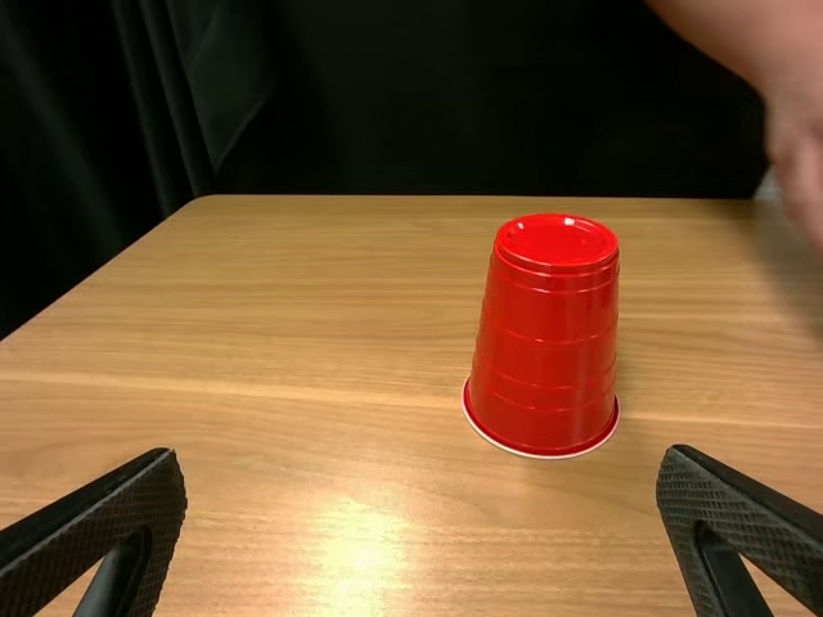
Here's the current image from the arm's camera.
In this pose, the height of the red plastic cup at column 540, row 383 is 4.5 inches.
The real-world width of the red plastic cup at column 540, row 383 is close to 2.8 inches.
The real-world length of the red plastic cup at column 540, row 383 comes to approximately 5.2 inches.
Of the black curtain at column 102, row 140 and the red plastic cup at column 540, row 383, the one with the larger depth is the black curtain.
